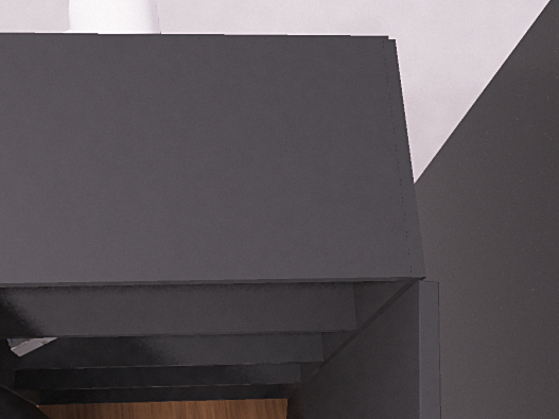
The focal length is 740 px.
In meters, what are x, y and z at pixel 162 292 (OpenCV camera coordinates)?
(-0.106, 0.075, 0.664)

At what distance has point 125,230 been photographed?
49.7cm

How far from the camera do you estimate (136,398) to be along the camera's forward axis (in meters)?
1.134

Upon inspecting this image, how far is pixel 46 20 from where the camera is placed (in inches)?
93.98

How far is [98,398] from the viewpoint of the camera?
3.698 feet

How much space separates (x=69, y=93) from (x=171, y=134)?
81 millimetres

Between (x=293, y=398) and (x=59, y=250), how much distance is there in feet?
2.248

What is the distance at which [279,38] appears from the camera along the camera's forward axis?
56.6 cm

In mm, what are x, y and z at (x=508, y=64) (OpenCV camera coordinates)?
(403, -256, 1320)

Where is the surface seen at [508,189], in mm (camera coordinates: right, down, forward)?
(419, -37, 1376)

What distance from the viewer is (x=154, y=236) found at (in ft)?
1.635

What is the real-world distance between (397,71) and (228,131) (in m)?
0.140

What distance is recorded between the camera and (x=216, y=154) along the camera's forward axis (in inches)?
20.69

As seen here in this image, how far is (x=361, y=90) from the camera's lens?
0.558 metres

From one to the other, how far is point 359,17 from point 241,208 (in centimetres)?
214.2

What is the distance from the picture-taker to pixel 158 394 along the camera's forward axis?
3.741ft
